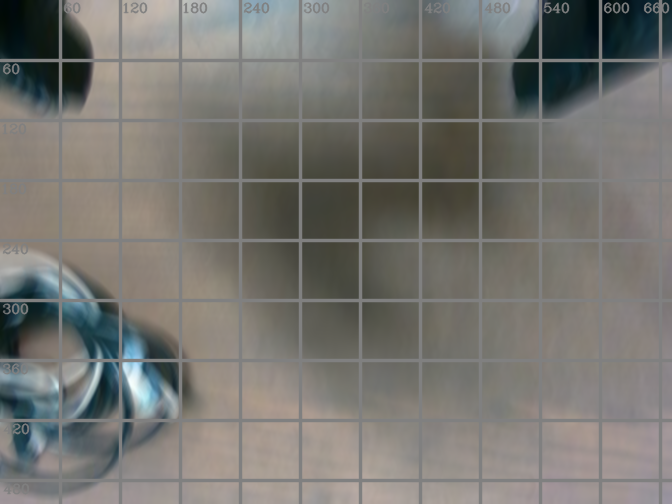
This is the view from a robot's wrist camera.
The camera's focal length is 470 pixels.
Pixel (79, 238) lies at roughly 23.3 cm from the camera.
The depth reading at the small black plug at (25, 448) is 27.7 cm.
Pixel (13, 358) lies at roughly 25.8 cm from the camera.
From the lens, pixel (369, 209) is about 21.7 cm away.
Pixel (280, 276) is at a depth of 23.1 cm.
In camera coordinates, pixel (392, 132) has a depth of 20.5 cm.
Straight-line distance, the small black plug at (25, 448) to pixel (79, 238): 15.0 cm.
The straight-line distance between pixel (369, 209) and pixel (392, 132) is 3.5 cm.
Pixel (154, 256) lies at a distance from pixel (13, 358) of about 11.5 cm.
